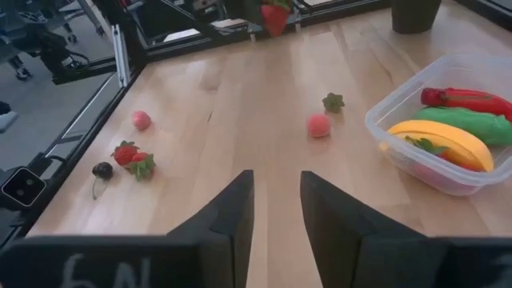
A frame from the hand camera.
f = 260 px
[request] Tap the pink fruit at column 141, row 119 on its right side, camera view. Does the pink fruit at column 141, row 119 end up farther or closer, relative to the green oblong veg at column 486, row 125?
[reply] farther
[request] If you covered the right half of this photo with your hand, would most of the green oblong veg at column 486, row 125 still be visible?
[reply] no
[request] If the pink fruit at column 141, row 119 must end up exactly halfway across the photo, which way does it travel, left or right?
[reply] right
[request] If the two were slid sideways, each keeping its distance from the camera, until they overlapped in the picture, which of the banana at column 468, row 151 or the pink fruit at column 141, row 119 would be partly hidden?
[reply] the pink fruit
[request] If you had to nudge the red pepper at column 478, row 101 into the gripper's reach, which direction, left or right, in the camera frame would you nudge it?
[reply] left
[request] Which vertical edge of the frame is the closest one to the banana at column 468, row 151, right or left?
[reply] right
